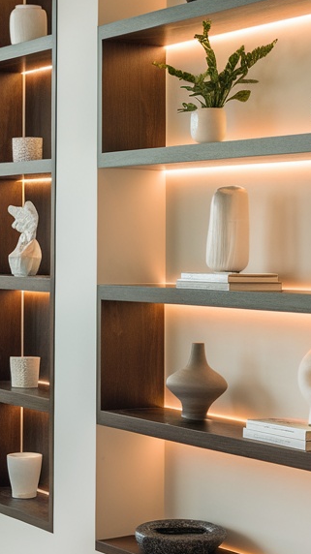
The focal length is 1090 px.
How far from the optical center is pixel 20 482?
465 centimetres

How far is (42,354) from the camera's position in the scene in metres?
4.85

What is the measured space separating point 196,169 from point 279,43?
59 centimetres

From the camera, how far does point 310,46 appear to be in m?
3.47

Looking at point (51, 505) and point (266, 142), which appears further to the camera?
point (51, 505)

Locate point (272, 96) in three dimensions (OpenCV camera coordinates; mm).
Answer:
(391, -603, 3614)

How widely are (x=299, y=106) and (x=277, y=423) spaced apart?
103cm

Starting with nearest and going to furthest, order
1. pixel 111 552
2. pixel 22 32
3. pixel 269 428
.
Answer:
1. pixel 269 428
2. pixel 111 552
3. pixel 22 32

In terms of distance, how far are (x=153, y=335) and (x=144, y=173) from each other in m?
0.61

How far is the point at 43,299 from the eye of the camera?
4879 millimetres

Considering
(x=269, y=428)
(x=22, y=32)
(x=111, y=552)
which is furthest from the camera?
(x=22, y=32)

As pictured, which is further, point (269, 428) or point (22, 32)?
point (22, 32)

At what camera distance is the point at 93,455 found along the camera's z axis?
4.02 m

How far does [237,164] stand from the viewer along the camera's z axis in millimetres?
3737

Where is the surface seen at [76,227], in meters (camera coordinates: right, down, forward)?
(-0.30, -0.19, 4.14)

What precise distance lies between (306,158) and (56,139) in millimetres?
1198

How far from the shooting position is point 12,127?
5005 mm

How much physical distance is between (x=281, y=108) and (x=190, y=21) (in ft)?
1.42

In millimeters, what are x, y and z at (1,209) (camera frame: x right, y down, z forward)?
(-700, -307, 4972)

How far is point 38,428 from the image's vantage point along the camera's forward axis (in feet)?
16.1

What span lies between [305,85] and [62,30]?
3.84 feet

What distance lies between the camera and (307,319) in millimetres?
3506
